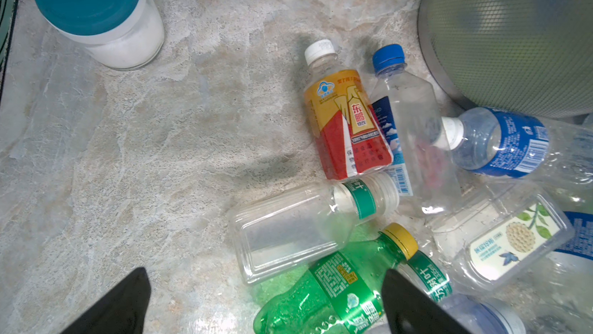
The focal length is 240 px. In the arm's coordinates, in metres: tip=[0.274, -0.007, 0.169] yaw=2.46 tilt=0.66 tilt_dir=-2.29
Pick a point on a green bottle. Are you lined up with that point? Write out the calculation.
Green bottle: at (319, 316)
Going straight down, the gripper lands at: (258, 234)
Gap right in the image ≈ 0.050 m
Gap up in the image ≈ -0.061 m
Image right, in the arm's axes = (cos(yaw), sin(yaw)) = (cos(2.46), sin(2.46)) = (-0.777, 0.630)
Image up, in the arm's axes = (-sin(yaw), cos(yaw)) = (-0.630, -0.777)
Move = gap right × image right + gap up × image up = 0.050 × (-0.777, 0.630) + (-0.061) × (-0.630, -0.777) = (0.000, 0.079) m
New position = tip + move = (0.274, -0.007) + (0.000, 0.079) = (0.274, 0.072) m
Distance to move = √(0.000² + 0.079²) = 0.079 m
Lined up (within 0.02 m)? 0.079 ≥ 0.02, so no
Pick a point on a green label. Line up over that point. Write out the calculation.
Green label: at (355, 301)
Going straight down, the gripper lands at: (258, 234)
Gap right in the image ≈ 0.077 m
Gap up in the image ≈ -0.049 m
Image right, in the arm's axes = (cos(yaw), sin(yaw)) = (cos(2.46), sin(2.46)) = (-0.777, 0.630)
Image up, in the arm's axes = (-sin(yaw), cos(yaw)) = (-0.630, -0.777)
Move = gap right × image right + gap up × image up = 0.077 × (-0.777, 0.630) + (-0.049) × (-0.630, -0.777) = (-0.029, 0.087) m
New position = tip + move = (0.274, -0.007) + (-0.029, 0.087) = (0.245, 0.080) m
Distance to move = √((-0.029)² + 0.087²) = 0.092 m
Lined up before the move (within 0.02 m)? 0.092 ≥ 0.02, so no
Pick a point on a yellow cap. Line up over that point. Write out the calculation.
Yellow cap: at (394, 230)
Going straight down, the gripper lands at: (258, 234)
Gap right in the image ≈ 0.127 m
Gap up in the image ≈ -0.003 m
Image right, in the arm's axes = (cos(yaw), sin(yaw)) = (cos(2.46), sin(2.46)) = (-0.777, 0.630)
Image up, in the arm's axes = (-sin(yaw), cos(yaw)) = (-0.630, -0.777)
Move = gap right × image right + gap up × image up = 0.127 × (-0.777, 0.630) + (-0.003) × (-0.630, -0.777) = (-0.097, 0.082) m
New position = tip + move = (0.274, -0.007) + (-0.097, 0.082) = (0.177, 0.075) m
Distance to move = √((-0.097)² + 0.082²) = 0.127 m
Lined up before the move (within 0.02 m)? 0.127 ≥ 0.02, so no
